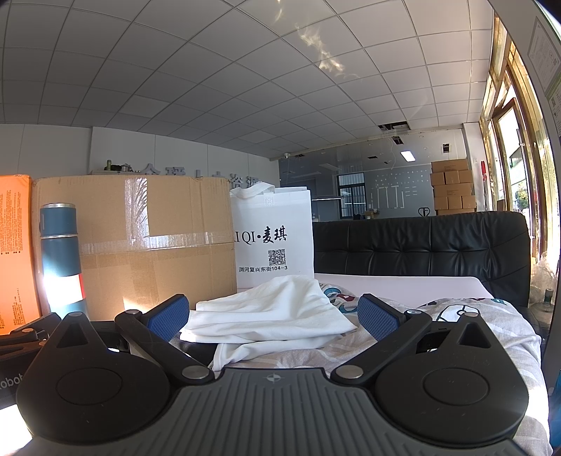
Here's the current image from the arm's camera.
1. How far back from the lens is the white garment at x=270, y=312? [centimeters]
37.7 centimeters.
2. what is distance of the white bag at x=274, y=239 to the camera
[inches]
25.9 inches.
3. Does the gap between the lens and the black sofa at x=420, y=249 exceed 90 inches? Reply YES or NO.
NO.
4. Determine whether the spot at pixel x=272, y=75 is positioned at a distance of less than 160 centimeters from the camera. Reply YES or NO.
NO.
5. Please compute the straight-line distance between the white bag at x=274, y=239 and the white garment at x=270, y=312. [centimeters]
29.9 centimeters.
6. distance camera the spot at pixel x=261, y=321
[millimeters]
340 millimeters.
